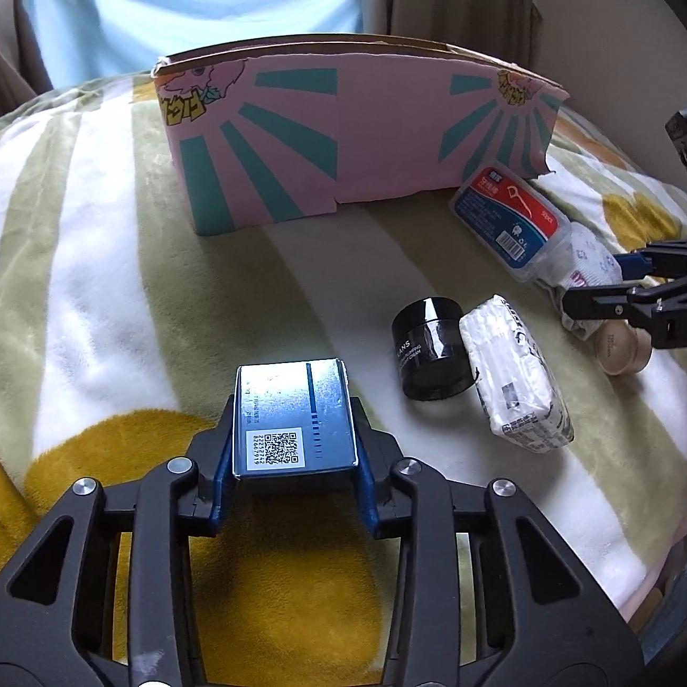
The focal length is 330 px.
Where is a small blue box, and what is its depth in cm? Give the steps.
Position in the image: (293, 418)
Edge pixels: (234, 424), (351, 415)
Size in pixels = √((351 − 234)² + (424 − 415)²) = 117 px
Physical size ≈ 3.4 cm
Distance from the camera = focal length × physical size ÷ size in pixels = 330 × 3.4 ÷ 117 = 9.6 cm
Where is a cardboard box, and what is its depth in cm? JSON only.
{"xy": [287, 127], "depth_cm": 14.3}
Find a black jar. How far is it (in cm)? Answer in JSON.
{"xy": [433, 363], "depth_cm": 11.4}
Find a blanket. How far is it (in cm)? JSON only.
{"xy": [57, 332], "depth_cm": 14.1}
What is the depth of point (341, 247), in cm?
17.7
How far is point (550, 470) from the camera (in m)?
0.099
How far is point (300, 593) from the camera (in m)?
0.079
